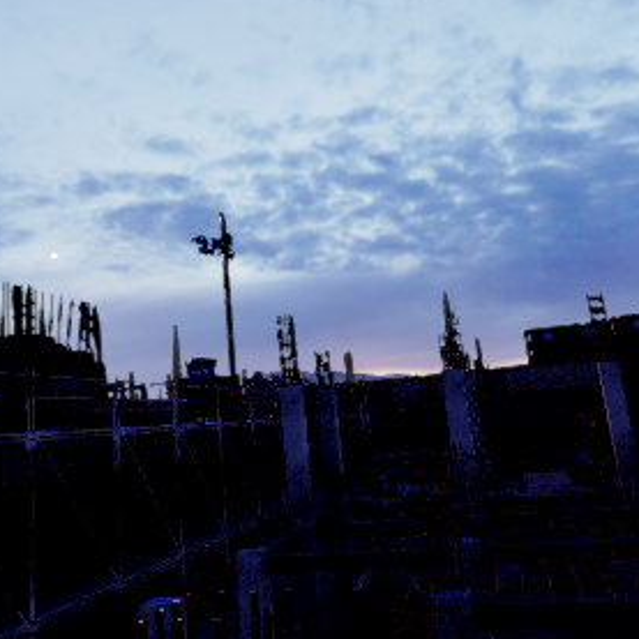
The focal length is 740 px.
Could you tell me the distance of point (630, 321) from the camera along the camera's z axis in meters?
54.1

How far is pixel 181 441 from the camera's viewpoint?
2871 cm

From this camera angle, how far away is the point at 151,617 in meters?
13.2

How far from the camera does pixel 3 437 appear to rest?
16800mm

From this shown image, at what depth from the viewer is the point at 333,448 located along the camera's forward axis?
91.7 feet

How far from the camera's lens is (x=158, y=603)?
13390 mm

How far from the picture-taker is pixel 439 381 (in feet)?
178
